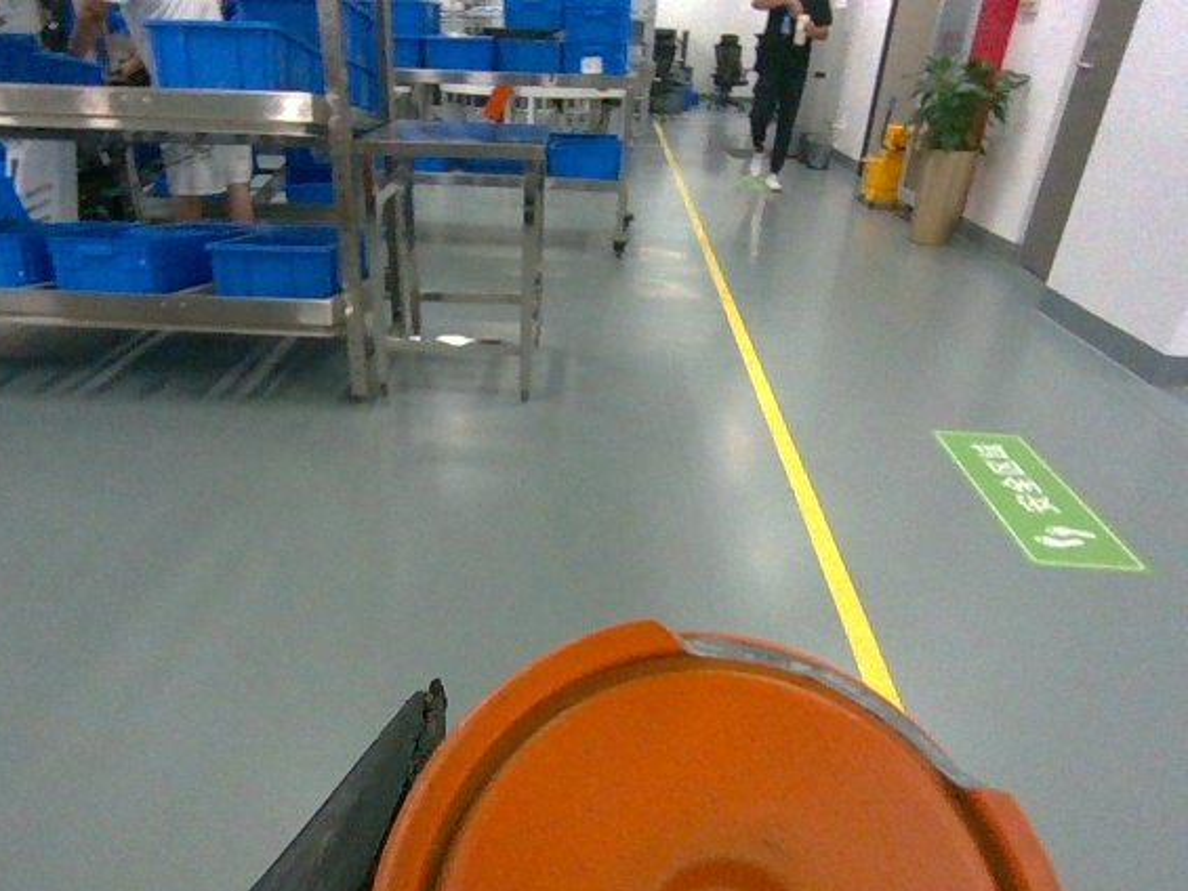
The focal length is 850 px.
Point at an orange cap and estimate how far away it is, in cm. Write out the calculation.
Position in the image: (703, 841)
Edges: (400, 814), (1025, 814)
Size in the image = 1025 - 400 = 625 px
Physical size ~ 5.3 cm
Depth = focal length * physical size / size in the image = 850 * 5.3 / 625 = 7.2 cm
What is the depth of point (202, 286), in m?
2.642
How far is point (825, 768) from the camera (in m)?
0.065
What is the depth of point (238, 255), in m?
2.462
